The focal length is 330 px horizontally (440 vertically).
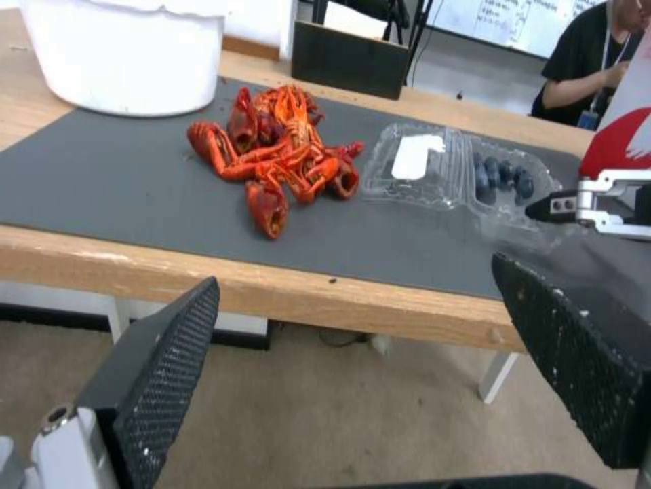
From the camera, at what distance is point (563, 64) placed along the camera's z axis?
1569 millimetres

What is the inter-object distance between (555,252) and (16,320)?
1.471 metres

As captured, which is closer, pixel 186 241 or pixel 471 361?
pixel 186 241

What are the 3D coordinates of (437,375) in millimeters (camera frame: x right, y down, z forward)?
(433, 364, 1239)

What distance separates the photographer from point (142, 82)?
34.2cm

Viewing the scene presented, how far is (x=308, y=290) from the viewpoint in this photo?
22.2 centimetres

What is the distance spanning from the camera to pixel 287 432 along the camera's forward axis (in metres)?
0.980

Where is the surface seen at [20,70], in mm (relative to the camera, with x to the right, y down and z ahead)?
(-364, -160, 392)

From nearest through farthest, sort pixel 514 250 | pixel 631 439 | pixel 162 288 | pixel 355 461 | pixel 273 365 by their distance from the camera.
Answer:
pixel 631 439
pixel 162 288
pixel 514 250
pixel 355 461
pixel 273 365

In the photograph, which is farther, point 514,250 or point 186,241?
point 514,250

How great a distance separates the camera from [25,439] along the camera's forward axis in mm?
855

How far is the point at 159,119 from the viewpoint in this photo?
36.8 cm

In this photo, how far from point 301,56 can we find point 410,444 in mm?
902

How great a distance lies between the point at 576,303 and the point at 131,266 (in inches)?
8.95

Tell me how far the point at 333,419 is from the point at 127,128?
0.889 meters

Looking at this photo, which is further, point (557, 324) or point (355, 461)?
point (355, 461)

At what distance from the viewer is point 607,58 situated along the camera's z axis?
1517mm

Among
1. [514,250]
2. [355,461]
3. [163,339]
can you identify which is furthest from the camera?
[355,461]

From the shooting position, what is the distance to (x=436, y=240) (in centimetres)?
29.7

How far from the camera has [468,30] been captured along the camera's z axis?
2502 mm

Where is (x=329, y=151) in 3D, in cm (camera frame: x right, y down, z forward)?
(0.7, -7.6, 34.7)

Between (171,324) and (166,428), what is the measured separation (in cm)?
2.0

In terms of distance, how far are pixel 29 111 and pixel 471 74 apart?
315.1cm
